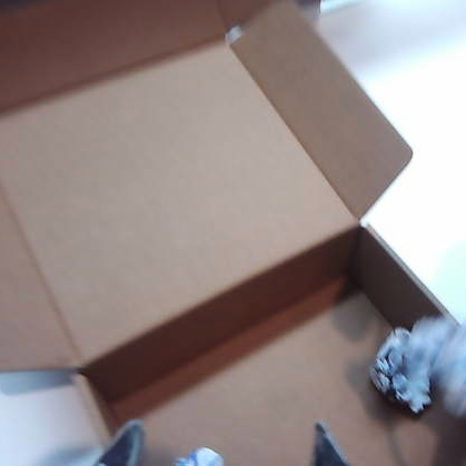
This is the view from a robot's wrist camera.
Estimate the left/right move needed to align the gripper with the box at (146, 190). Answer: It's 7.9 cm to the left.
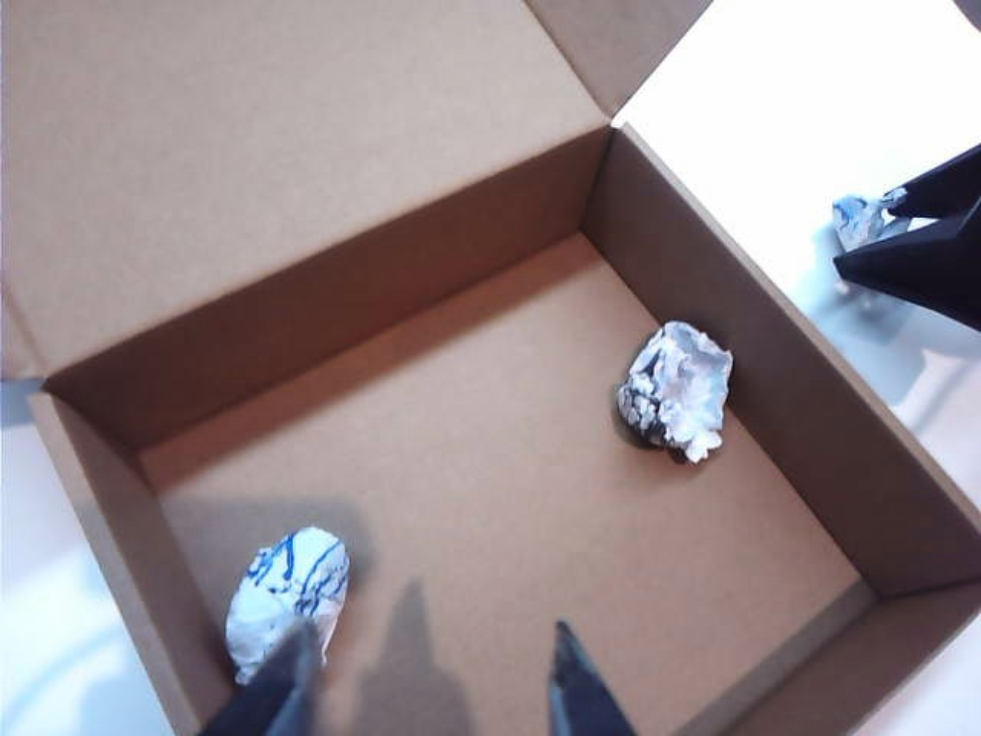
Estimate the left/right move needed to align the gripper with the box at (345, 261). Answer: It's 4.3 cm to the left.
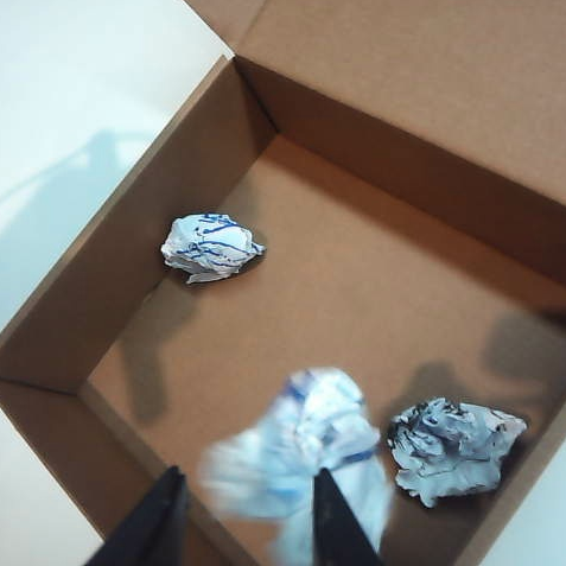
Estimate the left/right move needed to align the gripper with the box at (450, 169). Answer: It's 6.3 cm to the right.
